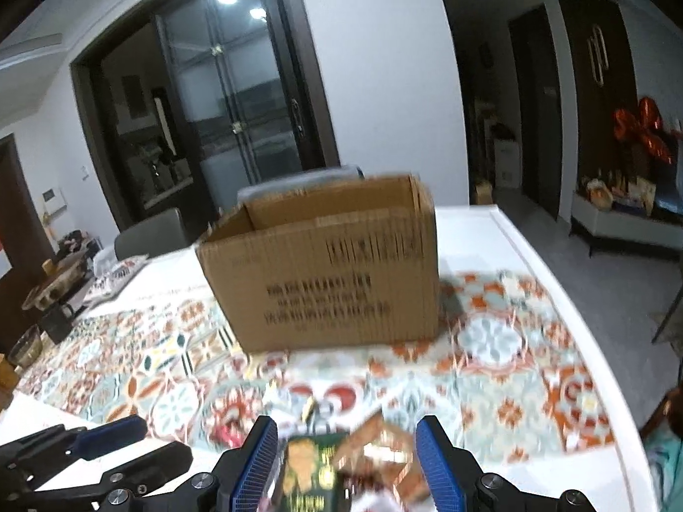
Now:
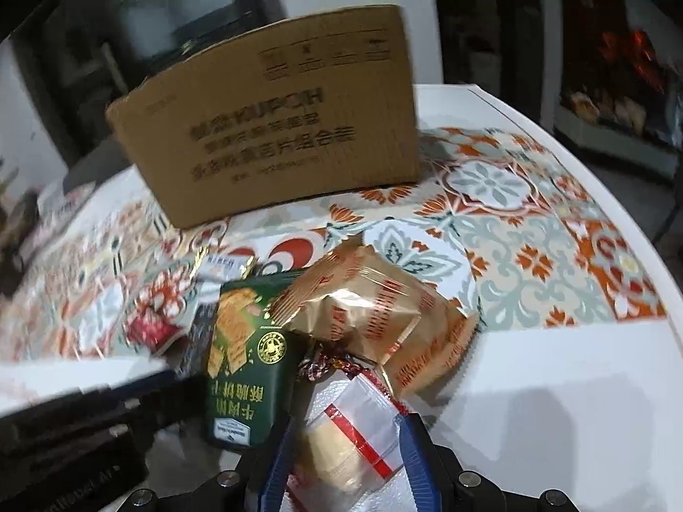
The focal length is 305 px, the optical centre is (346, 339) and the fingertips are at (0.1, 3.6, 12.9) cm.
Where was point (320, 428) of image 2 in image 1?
out of view
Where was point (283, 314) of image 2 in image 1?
[334, 460]
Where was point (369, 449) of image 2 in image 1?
out of view
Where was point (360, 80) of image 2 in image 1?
[399, 272]
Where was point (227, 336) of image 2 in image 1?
[297, 469]
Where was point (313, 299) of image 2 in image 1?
[353, 452]
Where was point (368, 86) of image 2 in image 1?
[404, 277]
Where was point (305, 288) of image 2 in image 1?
[347, 444]
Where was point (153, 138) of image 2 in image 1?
[236, 285]
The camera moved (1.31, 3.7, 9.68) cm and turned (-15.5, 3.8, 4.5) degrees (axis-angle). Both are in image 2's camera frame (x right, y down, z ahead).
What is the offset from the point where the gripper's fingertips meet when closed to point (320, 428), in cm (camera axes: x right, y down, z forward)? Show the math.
Same point in image 1: out of view, so can't triangulate
Estimated depth: about 12.5 cm
Right of the camera: about -1.1 cm
Down from the camera: about 3.8 cm
Offset = (right, down, depth) - fingertips = (-1.1, 3.8, 12.5) - (0.1, 3.6, 12.9) = (-1.2, 0.2, -0.4) cm
Is that point where the fingertips would close? yes
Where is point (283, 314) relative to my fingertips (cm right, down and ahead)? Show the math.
Same point in image 1: (334, 460)
Lens distortion: too large to triangulate
Estimated depth: about 12.9 cm
Right of the camera = (x - centre x) * depth / focal length = (283 - 346) * 12.9 / 305 = -2.7 cm
Down from the camera = (y - centre y) * depth / focal length = (314 - 339) * 12.9 / 305 = -1.1 cm
Offset = (right, down, depth) - fingertips = (-2.7, -1.1, 12.9) - (0.1, 3.6, 12.9) = (-2.8, -4.7, 0.0) cm
Is that point where the fingertips would close? no
